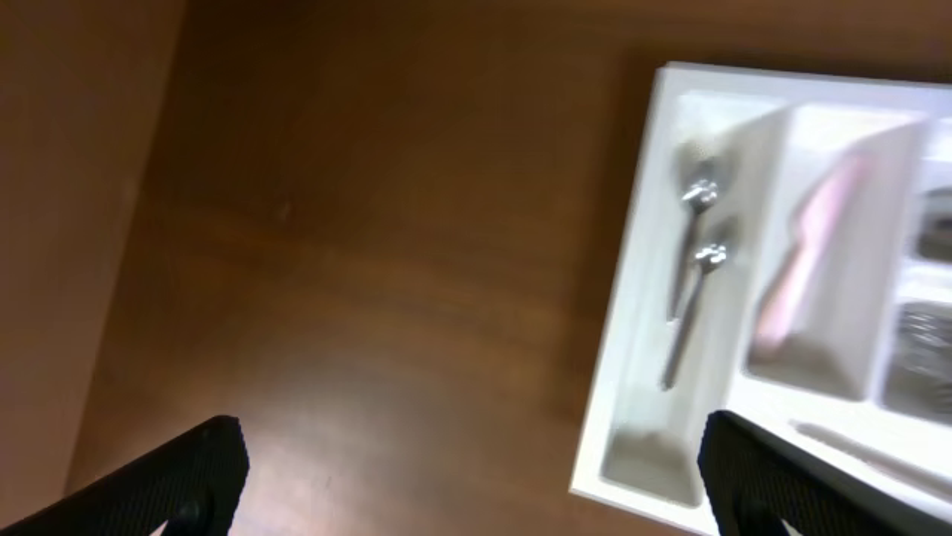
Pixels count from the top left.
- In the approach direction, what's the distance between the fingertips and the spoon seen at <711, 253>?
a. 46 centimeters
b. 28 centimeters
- b
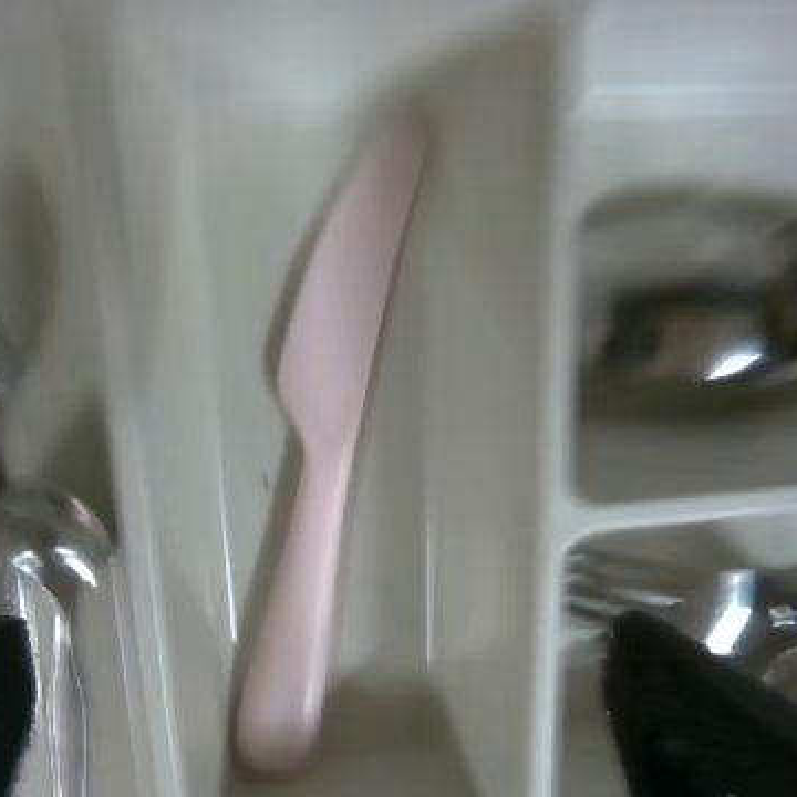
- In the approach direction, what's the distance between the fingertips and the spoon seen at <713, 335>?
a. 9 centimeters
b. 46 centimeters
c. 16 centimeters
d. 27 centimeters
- a
